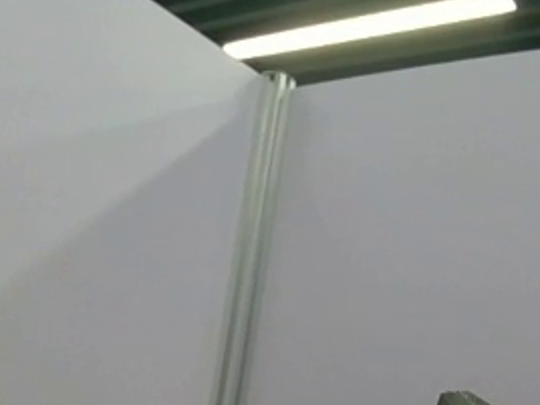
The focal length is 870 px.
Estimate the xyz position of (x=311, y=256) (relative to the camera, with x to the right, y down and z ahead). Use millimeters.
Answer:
(47, 65, 1019)

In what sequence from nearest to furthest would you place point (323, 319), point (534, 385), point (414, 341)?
1. point (534, 385)
2. point (414, 341)
3. point (323, 319)

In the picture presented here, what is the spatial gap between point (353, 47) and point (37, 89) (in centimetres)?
263.6

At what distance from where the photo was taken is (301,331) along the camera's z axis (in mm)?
994

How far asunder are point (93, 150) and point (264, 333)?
11.99 inches

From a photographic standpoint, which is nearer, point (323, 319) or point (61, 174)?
point (61, 174)

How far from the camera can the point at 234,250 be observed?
1045 mm

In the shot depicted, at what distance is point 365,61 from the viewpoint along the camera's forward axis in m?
3.384

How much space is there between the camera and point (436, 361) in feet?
2.934

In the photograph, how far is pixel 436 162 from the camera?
0.971 meters

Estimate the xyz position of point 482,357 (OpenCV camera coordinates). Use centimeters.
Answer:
(21.2, 15.6, 86.9)

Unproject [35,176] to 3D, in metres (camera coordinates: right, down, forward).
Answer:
(-0.221, -0.024, 0.814)

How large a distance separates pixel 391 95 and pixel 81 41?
0.366 m

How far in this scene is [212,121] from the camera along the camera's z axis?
1027 millimetres

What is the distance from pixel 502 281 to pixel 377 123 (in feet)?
0.817

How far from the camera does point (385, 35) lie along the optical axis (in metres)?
3.264

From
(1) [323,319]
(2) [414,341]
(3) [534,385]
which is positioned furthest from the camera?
(1) [323,319]

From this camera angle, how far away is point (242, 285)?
1029mm

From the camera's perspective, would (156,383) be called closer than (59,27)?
No

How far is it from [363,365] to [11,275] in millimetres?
387

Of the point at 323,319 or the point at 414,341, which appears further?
the point at 323,319

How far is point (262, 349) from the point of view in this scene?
1014 millimetres

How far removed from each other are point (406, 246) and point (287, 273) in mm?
152
